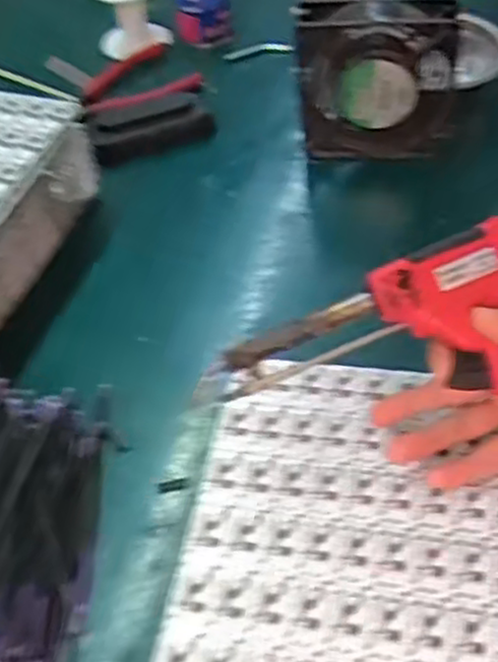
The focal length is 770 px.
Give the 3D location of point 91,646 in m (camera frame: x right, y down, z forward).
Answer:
(-0.078, 0.156, 0.395)

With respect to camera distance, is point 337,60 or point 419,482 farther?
point 337,60

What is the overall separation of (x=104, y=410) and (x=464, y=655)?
24.6 centimetres

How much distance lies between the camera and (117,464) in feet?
1.508

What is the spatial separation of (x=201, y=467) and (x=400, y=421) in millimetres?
118

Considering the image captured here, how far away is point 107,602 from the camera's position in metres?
0.407

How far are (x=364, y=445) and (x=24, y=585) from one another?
0.645 ft

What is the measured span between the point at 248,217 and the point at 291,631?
30.7 cm

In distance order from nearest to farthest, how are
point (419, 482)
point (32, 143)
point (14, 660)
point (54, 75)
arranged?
point (14, 660) → point (419, 482) → point (32, 143) → point (54, 75)

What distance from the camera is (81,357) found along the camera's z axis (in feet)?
1.678

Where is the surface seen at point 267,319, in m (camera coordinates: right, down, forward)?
(0.013, -0.008, 0.530)

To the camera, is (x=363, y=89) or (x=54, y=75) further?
(x=54, y=75)

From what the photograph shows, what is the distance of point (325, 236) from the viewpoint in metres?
0.579

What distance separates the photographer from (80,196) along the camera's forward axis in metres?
0.566

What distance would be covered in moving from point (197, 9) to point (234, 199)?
24.3 centimetres

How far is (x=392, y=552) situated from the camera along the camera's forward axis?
1.336ft

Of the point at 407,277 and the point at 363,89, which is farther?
the point at 363,89

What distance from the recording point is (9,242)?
1.758 feet

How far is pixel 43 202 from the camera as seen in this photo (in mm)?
543

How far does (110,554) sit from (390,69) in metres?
0.382

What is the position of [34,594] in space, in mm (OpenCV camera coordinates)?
(-109, 134, 405)

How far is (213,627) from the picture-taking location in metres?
0.394

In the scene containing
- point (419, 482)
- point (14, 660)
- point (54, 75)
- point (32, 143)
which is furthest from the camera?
point (54, 75)
